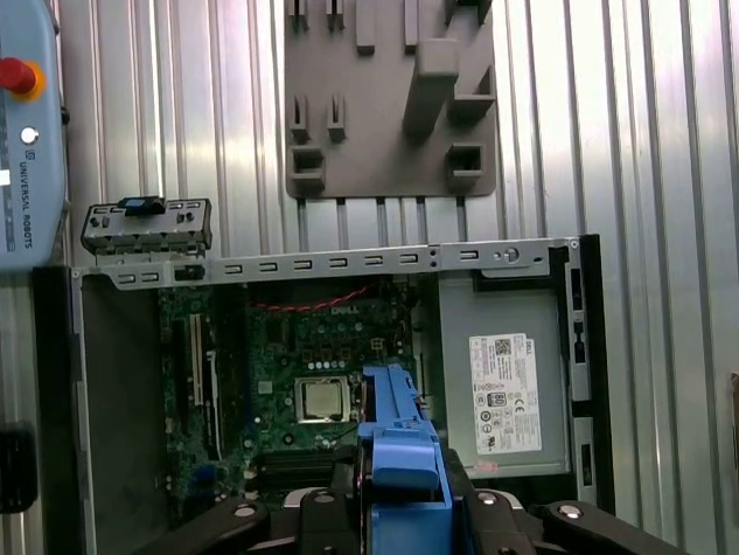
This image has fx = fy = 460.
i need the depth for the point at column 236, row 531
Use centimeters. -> 9.4 cm
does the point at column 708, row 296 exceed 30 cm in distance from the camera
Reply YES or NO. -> YES
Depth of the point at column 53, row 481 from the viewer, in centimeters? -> 28.6 cm
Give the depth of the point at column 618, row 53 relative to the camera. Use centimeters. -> 46.6 cm
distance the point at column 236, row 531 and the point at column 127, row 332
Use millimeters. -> 325 mm
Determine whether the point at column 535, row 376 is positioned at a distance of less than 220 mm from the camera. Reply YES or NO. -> NO
